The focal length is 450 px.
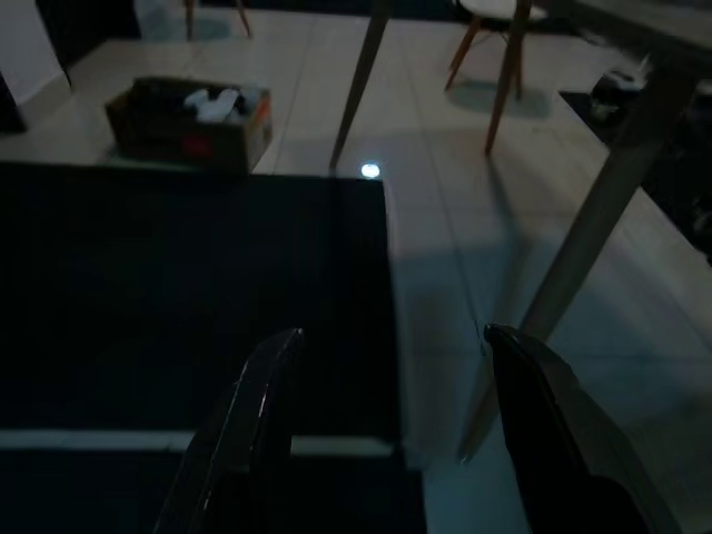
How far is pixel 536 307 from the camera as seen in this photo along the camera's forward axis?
0.645 m

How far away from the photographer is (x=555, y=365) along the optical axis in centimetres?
8.7

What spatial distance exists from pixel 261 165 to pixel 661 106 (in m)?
1.270

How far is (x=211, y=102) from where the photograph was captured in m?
1.434

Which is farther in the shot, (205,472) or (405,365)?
(405,365)

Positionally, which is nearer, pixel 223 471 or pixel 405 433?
pixel 223 471

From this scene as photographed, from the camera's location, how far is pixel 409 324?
3.522 ft

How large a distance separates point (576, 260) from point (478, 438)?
41.7cm

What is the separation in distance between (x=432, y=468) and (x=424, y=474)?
0.066 feet

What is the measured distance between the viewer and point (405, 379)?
0.958 meters

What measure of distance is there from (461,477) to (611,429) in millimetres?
851

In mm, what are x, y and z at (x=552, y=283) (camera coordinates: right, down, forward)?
(268, 30, 611)

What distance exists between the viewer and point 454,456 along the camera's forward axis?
0.852 m

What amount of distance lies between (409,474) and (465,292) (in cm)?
50.5

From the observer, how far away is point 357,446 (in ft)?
2.770

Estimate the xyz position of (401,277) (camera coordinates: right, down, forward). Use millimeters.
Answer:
(122, 44, 1188)

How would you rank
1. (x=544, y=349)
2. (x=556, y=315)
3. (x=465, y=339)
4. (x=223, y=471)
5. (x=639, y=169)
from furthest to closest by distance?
(x=465, y=339), (x=556, y=315), (x=639, y=169), (x=544, y=349), (x=223, y=471)

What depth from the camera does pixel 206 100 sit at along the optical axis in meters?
1.433

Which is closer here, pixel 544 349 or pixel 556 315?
pixel 544 349

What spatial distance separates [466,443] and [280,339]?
84.8cm

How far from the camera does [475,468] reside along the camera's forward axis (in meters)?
0.839

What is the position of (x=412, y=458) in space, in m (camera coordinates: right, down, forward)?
(0.107, 0.367, 0.837)

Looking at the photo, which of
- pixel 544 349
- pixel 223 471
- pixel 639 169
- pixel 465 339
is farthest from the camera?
pixel 465 339
